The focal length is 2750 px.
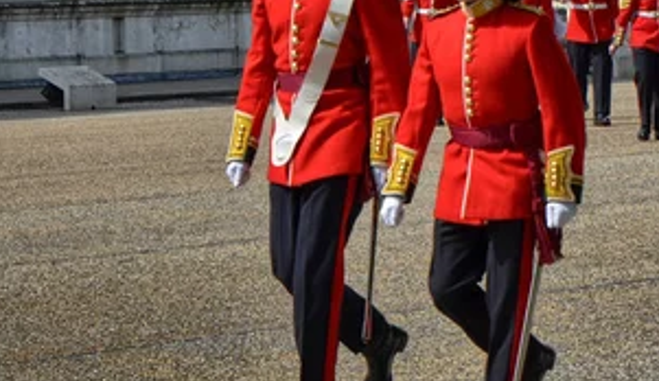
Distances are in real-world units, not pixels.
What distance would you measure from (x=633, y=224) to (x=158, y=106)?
13383 millimetres

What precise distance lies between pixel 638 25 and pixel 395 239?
7.18 metres

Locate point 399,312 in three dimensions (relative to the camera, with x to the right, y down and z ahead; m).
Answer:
(0.26, 0.45, 10.14)

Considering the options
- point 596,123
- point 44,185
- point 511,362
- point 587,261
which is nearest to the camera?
point 511,362

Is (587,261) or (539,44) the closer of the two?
(539,44)

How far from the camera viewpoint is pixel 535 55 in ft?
24.4

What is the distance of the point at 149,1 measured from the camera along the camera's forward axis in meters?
30.3

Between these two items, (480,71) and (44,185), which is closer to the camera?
(480,71)

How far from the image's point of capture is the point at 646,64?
1907cm

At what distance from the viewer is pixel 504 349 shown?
7.42 meters

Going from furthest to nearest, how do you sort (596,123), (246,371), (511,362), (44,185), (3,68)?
1. (3,68)
2. (596,123)
3. (44,185)
4. (246,371)
5. (511,362)

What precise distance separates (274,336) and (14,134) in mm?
11698

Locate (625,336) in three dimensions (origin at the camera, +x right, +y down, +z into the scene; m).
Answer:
(1.00, 0.49, 9.38)

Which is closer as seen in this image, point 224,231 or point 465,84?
point 465,84

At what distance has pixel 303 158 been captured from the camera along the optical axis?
7.77 meters

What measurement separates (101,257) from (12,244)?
0.74 m

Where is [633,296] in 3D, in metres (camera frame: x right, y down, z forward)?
(1.14, 0.40, 10.35)

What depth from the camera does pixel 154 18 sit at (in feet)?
99.6

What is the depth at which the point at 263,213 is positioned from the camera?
542 inches

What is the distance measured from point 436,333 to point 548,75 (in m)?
2.35

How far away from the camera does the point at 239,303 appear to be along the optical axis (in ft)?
34.0

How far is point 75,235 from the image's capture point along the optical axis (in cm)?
1286

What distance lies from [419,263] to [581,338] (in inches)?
91.6
